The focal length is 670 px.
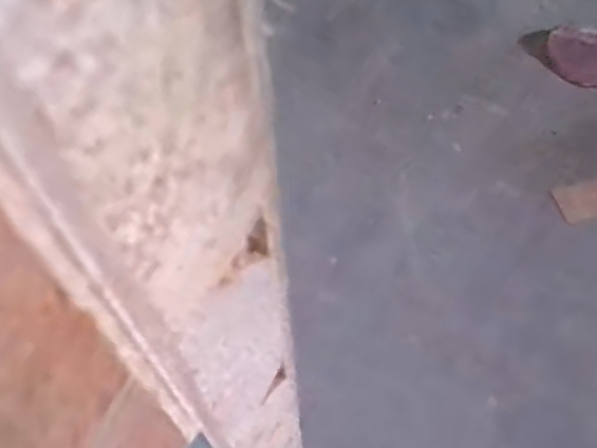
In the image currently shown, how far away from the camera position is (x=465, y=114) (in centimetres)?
71.5

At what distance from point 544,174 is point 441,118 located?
0.402 feet

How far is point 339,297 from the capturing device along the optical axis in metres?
0.61

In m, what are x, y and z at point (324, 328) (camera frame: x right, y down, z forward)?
(0.024, 0.092, 0.594)

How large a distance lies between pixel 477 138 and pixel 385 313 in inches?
8.74

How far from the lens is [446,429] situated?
0.54 m

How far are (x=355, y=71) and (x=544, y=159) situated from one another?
0.733ft

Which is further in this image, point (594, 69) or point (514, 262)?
point (594, 69)

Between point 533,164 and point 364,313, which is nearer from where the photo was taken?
point 364,313

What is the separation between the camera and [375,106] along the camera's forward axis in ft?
2.35

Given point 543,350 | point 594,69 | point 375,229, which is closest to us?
point 543,350

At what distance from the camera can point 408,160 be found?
26.76 inches

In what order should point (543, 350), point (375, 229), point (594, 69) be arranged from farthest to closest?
point (594, 69), point (375, 229), point (543, 350)

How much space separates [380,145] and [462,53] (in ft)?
0.58

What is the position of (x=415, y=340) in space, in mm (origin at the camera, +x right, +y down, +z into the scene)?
(102, 102, 581)

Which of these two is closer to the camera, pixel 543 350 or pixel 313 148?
pixel 543 350

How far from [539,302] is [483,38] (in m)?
0.34

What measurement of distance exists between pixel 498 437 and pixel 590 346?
121 mm

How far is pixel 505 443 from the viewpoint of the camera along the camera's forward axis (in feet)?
1.76

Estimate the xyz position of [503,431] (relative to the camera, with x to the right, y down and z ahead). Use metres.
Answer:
(0.167, 0.169, 0.542)

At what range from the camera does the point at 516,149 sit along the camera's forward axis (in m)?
0.68

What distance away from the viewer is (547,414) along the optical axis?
0.55 meters

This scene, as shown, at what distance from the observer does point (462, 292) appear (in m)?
0.60
